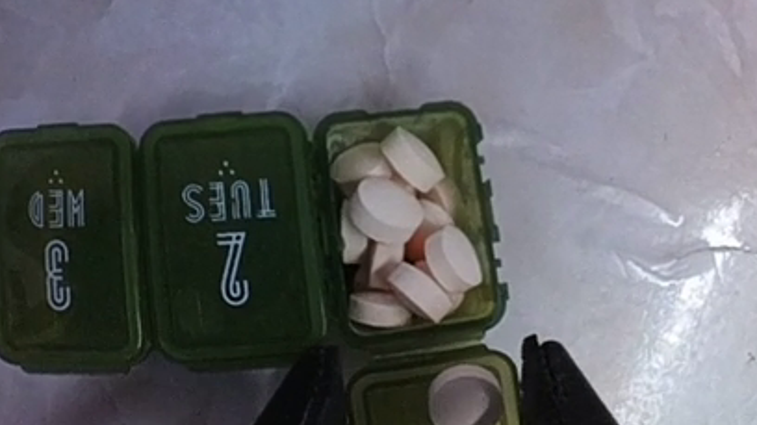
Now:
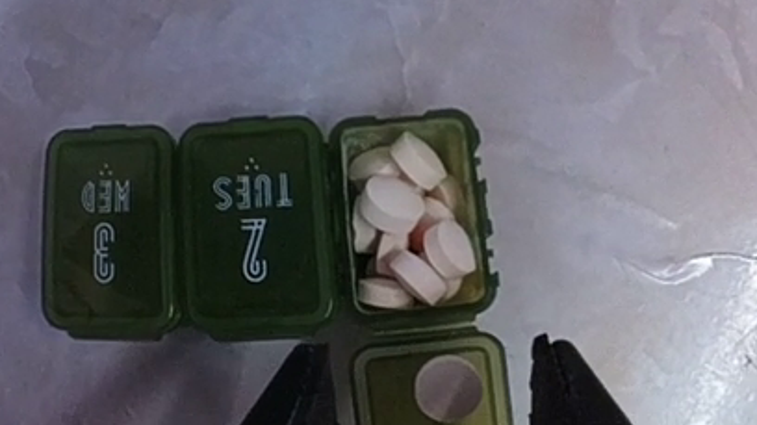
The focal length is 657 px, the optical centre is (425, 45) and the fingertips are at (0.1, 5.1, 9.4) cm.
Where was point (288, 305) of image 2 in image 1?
[275, 331]
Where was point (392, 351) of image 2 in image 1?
[393, 375]
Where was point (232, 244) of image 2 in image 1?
[207, 262]
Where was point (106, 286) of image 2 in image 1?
[62, 314]
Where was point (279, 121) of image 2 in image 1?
[255, 117]
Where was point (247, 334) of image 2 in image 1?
[229, 365]
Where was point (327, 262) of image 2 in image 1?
[317, 281]
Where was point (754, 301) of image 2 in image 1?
[756, 296]
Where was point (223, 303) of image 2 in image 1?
[200, 330]
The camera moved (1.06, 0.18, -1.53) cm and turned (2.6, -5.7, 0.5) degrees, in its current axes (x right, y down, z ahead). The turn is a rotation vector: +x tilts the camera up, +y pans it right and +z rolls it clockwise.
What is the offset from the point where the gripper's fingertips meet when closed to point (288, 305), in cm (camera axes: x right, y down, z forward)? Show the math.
Same point in image 1: (275, 331)
Lens distortion: significant, but it mostly cancels in the depth
Without the rotation = (275, 331) rotated by (-2.6, 5.7, -0.5) degrees = (343, 363)
Shift in y = 363 - 305 = 58 px
Pixels from centre = 363 - 45 = 318 px
Depth = (focal length * move down - pixels from centre * move ahead) / shift = (657 * 0.18 - 318 * (-1.53)) / 58 = (118.26 - (-486.54)) / 58 = 604.8 / 58 = 10.4 cm
Right of the camera ≈ -2.3 cm
Down from the camera ≈ 4.4 cm
Offset = (right, down, depth) - fingertips = (-2.3, 4.4, 10.4) - (0.1, 5.1, 9.4) = (-2.4, -0.7, 1.0) cm
Between the fingers? maybe
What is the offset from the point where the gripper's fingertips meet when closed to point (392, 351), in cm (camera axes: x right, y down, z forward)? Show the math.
Same point in image 1: (393, 375)
Lens distortion: significant, but it mostly cancels in the depth
Without the rotation = (393, 375) rotated by (-2.6, 5.7, -0.5) degrees = (462, 413)
Shift in x = 462 - 392 = 70 px
Pixels from centre = 462 - 425 = 37 px
Depth = (focal length * move right - pixels from centre * move ahead) / shift = (657 * 1.06 - 37 * (-1.53)) / 70 = (696.42 - (-56.61)) / 70 = 753.03 / 70 = 10.8 cm
Right of the camera ≈ -0.6 cm
Down from the camera ≈ 5.4 cm
Offset = (right, down, depth) - fingertips = (-0.6, 5.4, 10.8) - (0.1, 5.1, 9.4) = (-0.7, 0.3, 1.4) cm
Between the fingers? maybe
